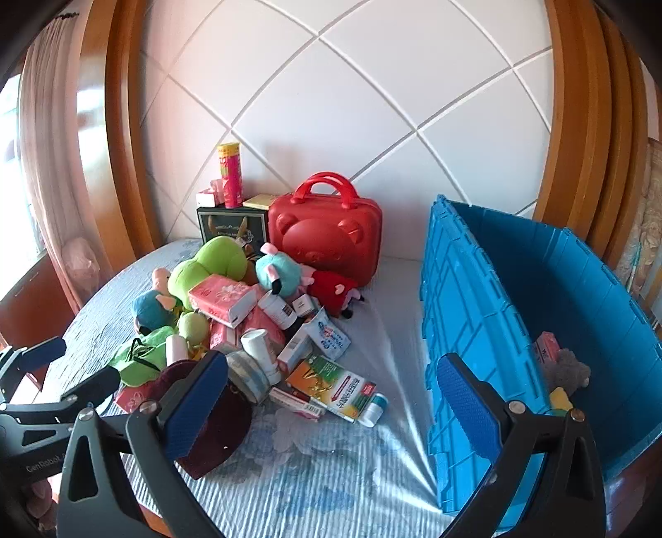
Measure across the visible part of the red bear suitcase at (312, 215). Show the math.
Physical size ~ 29.4 cm
Edges: (274, 201), (380, 242)
Size in the image = sqrt((380 - 274)**2 + (242 - 201)**2) = 114 px
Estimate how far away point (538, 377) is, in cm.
13.2
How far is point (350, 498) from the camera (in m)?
0.287
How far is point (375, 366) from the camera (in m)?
0.497
